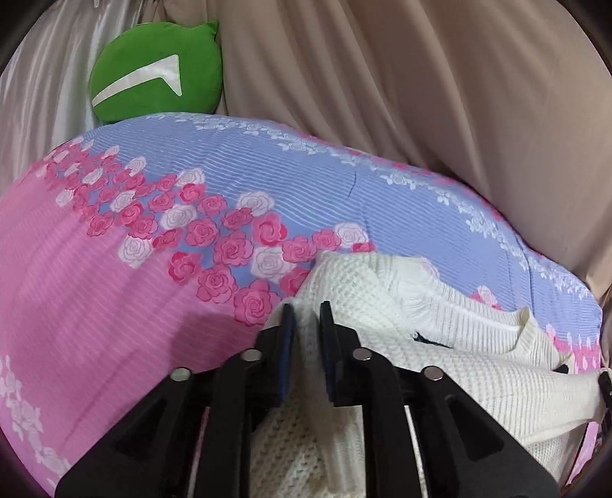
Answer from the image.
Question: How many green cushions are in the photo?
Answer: One

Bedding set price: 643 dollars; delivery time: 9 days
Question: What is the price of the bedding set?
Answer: 643 dollars

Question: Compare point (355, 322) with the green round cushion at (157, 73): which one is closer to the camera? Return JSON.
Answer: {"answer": "point (355, 322)"}

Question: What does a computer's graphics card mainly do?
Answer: It processes and produces the images shown on the screen.

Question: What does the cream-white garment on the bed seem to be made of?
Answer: Knitted fabric

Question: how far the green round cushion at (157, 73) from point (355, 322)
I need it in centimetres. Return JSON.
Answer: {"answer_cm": 54.5}

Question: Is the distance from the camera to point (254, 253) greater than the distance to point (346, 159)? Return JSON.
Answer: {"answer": false}

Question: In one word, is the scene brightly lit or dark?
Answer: Bright

